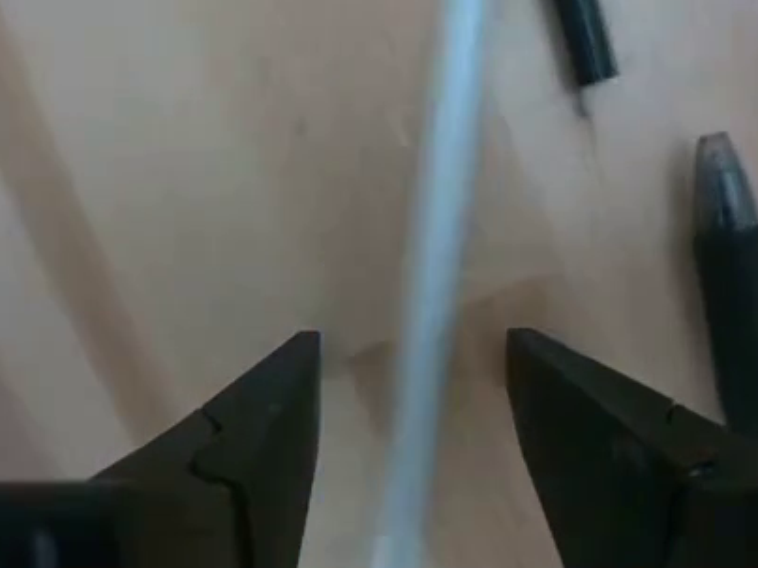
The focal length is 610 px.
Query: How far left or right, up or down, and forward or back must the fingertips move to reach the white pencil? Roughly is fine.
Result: Right 4 mm; up 21 mm; forward 6 mm
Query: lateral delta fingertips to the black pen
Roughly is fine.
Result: Right 54 mm
